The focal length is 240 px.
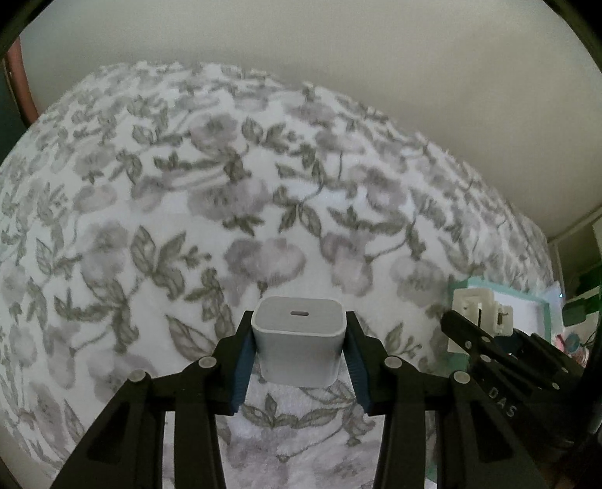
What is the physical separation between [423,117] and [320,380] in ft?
1.488

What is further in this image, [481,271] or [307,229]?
[481,271]

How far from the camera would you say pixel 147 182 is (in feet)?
0.690

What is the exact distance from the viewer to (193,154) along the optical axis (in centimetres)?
23.7

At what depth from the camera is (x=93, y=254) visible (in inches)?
6.52

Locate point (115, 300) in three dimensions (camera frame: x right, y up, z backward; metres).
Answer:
(-0.160, -0.046, -0.156)

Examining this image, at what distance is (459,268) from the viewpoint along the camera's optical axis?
25.0 centimetres

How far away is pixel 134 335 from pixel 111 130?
28.8 cm

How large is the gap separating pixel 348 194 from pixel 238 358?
20.2 cm

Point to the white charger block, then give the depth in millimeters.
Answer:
(298,343), 99 millimeters

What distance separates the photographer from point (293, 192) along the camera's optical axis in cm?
22.8

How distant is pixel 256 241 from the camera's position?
0.209 meters

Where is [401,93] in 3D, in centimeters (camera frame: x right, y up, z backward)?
(17.8, 27.1, -33.8)

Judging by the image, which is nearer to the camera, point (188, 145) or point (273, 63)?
point (188, 145)

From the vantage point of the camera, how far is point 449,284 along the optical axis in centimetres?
23.5

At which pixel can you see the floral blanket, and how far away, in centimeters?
[182, 223], 19.9 centimeters

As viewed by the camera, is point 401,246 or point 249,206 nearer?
point 249,206

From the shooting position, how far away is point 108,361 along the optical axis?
133mm

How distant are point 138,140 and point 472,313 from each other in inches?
15.81
